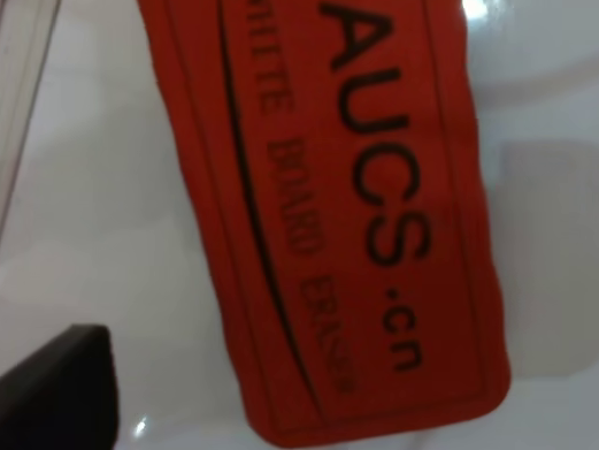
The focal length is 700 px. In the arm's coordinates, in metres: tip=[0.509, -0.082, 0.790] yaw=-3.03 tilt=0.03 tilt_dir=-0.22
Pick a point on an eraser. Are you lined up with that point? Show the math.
Eraser: at (324, 162)
Spot straight below the gripper: (363, 299)
Gap right in the picture: about -0.007 m
Gap up in the picture: about 0.027 m
Picture right, in the arm's axes = (cos(yaw), sin(yaw)) = (cos(-3.03), sin(-3.03)) = (-0.994, -0.111)
Picture up, in the arm's axes = (-sin(yaw), cos(yaw)) = (0.111, -0.994)
Move = gap right * picture right + gap up * picture up = -0.007 * (-0.994, -0.111) + 0.027 * (0.111, -0.994) = (0.010, -0.026) m
Target = tip + move = (0.509, -0.082) + (0.010, -0.026) = (0.519, -0.108) m
Distance to move = sqrt(0.010^2 + (-0.026)^2) = 0.028 m
Lined up (within 0.02 m)? 0.028 >= 0.02, so no
